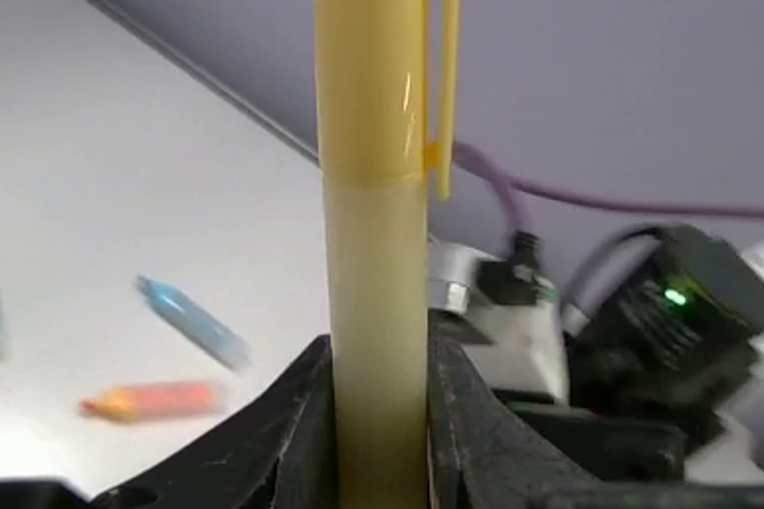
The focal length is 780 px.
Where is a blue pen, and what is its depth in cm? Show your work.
Location: (202, 329)
Edges: (138, 278), (244, 361)
Span in pixels = √((244 - 138)² + (361 - 278)²) = 135 px
Real span ≈ 10.8 cm
Depth = focal length · real span / span in pixels = 780 · 10.8 / 135 = 62.4 cm
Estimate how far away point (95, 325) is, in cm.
57.2
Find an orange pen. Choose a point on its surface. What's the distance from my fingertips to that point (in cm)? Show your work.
Where the fingertips would meet: pixel (386, 351), depth ≈ 14.9 cm
Orange pen: pixel (177, 399), depth ≈ 55.5 cm
Forward = object depth - fingertip depth = 55.5 - 14.9 = 40.6 cm
Right of the fingertips ≈ -16.7 cm
Down from the fingertips ≈ 7.9 cm
Straight-line distance = √(forward² + right² + down²) = √(40.6² + (-16.7)² + 7.9²) = 44.6 cm
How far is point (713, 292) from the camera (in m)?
0.291
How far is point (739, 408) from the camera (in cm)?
91.3
